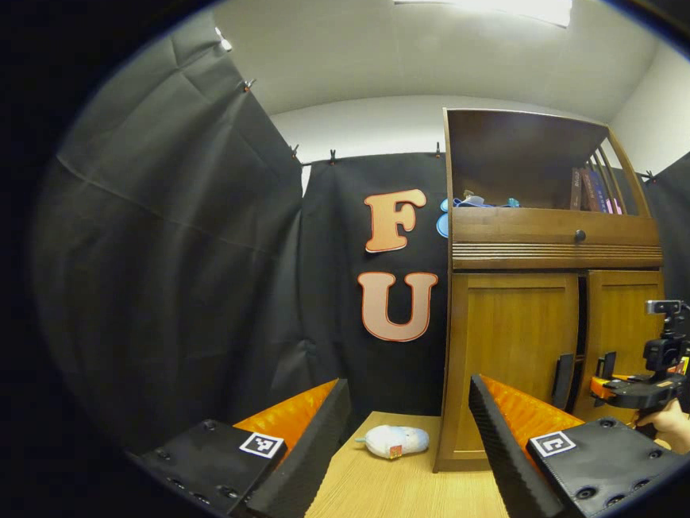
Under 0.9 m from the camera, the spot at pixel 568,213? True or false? True
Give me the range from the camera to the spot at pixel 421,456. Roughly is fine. Looks like 0.47 m.
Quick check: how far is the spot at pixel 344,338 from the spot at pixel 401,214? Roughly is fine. Roughly 0.66 m in a straight line.
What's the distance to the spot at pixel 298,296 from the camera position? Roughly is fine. 1.06 m, roughly.
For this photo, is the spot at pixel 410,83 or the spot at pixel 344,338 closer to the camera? The spot at pixel 344,338 sits closer.
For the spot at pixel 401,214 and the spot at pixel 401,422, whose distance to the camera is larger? Looks like the spot at pixel 401,214.
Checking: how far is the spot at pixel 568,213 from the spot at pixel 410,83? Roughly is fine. About 2.35 m apart.
